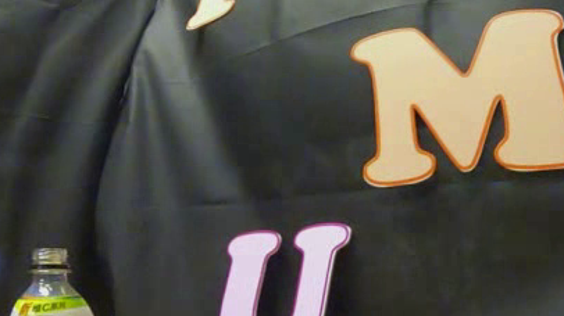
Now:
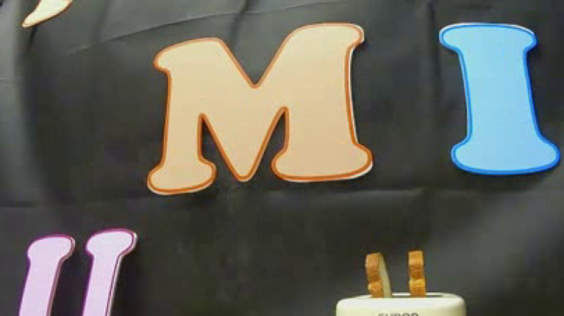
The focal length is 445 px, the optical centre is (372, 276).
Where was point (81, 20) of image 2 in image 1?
[252, 19]
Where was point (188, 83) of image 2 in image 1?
[392, 74]
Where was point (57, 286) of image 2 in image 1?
[264, 282]
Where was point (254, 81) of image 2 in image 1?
[463, 69]
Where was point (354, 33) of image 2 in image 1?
[554, 19]
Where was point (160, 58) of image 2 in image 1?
[356, 51]
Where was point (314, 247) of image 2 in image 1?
[539, 238]
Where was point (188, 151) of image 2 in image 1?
[403, 143]
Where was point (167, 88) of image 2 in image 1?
[370, 80]
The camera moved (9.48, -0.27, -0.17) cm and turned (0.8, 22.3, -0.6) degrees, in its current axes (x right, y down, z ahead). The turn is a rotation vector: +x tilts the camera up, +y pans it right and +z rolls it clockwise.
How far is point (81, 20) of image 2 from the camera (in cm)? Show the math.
In image 1: (252, 19)
Lens distortion: too large to triangulate
Depth ≈ 76.0 cm
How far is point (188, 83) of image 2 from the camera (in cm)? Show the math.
In image 1: (392, 74)
Lens distortion: too large to triangulate
Depth ≈ 69.2 cm
